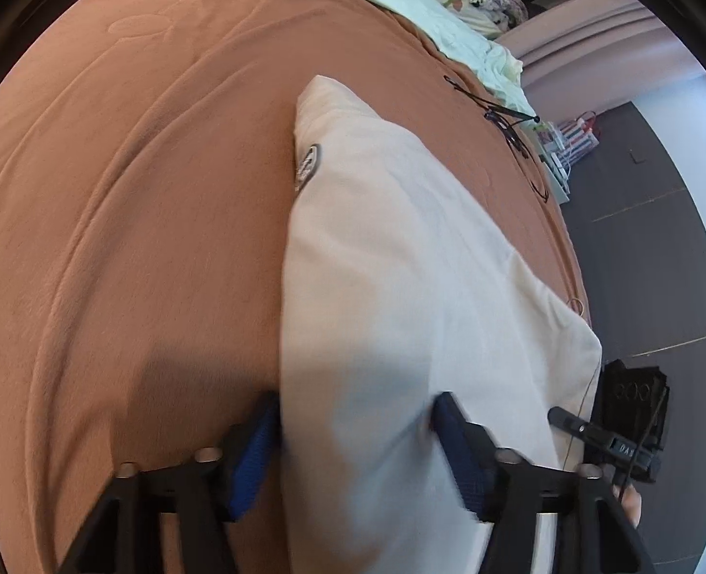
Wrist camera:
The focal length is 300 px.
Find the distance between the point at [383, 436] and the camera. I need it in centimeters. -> 8.7 centimeters
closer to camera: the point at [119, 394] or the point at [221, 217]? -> the point at [119, 394]
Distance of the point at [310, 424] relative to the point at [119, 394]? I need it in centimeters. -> 6.9 centimeters
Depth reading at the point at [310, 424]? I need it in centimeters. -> 8.7 centimeters
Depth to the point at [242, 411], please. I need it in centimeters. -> 9.8 centimeters
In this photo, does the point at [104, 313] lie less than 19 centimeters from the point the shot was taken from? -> yes
